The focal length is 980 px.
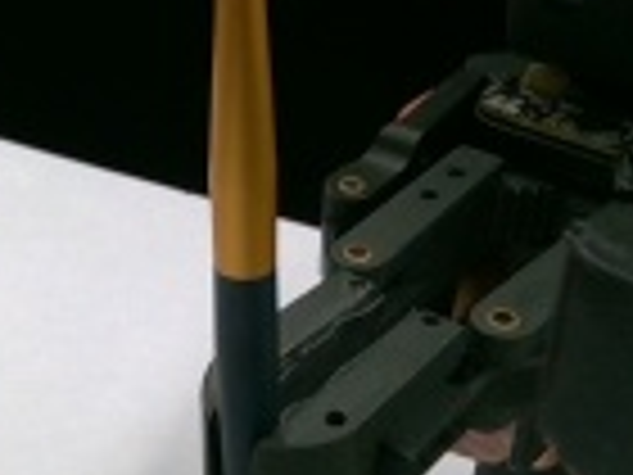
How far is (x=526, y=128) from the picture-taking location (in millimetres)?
200

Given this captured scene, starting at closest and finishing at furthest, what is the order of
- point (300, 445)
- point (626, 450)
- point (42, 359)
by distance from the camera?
point (626, 450), point (300, 445), point (42, 359)

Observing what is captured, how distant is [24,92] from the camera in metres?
1.036

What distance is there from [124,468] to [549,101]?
0.675 feet

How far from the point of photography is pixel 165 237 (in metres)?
0.507

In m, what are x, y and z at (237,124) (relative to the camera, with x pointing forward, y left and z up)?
(0.111, 0.009, 0.012)

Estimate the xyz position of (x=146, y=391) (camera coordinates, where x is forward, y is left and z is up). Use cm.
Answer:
(38.5, 6.8, -6.2)

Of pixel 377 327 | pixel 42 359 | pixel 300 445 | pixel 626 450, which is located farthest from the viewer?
pixel 42 359

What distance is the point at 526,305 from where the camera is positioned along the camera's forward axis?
16.4cm

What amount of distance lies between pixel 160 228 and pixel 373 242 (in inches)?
13.74

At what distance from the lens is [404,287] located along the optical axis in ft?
0.600

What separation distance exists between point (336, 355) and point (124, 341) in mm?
268

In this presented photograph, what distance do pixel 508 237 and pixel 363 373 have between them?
0.216ft

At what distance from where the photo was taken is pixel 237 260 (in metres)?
0.115

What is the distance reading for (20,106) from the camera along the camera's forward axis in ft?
3.425

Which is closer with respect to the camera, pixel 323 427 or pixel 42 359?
pixel 323 427

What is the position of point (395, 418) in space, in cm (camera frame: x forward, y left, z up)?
(14.6, -1.1, -2.7)

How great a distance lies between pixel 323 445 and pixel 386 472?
0.064 feet

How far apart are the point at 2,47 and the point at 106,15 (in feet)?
0.480

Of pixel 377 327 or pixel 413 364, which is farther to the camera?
pixel 377 327

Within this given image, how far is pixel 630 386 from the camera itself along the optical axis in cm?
9.3

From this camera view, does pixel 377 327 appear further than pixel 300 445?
Yes

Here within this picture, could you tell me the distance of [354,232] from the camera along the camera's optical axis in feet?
0.600
